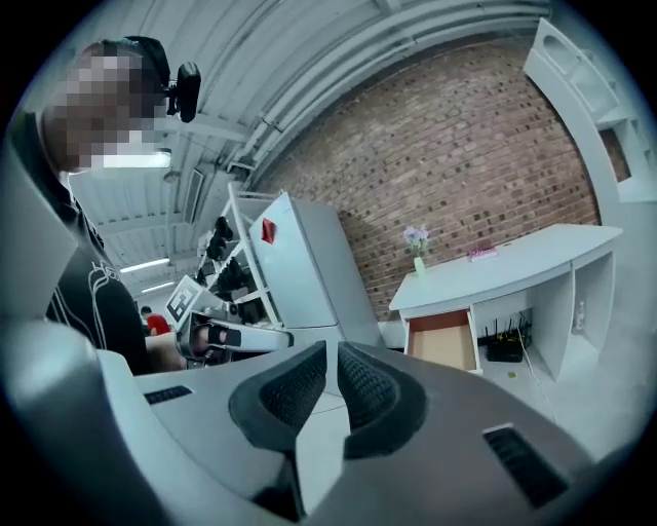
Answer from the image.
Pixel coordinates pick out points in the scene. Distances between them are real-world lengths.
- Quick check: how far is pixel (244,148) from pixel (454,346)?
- 249.1 cm
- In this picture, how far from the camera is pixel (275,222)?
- 102.1 cm
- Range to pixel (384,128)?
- 105.8 cm
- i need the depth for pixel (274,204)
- 99.6 cm
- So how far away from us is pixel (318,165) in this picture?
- 149.4 cm
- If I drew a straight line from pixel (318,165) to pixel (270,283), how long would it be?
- 128.9 cm
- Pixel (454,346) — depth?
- 56.4 cm
